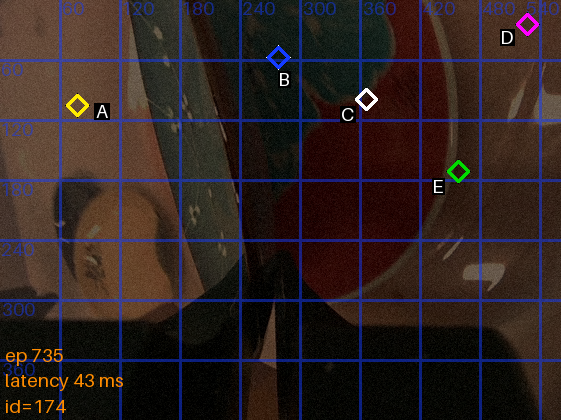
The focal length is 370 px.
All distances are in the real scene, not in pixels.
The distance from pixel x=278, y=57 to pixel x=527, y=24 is 5 inches.
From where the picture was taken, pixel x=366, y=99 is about 8 inches away.
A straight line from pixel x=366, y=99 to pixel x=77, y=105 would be 15 inches long.
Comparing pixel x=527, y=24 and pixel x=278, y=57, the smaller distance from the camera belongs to pixel x=527, y=24.
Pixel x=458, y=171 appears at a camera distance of 7 inches.
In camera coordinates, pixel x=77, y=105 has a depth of 17 inches.
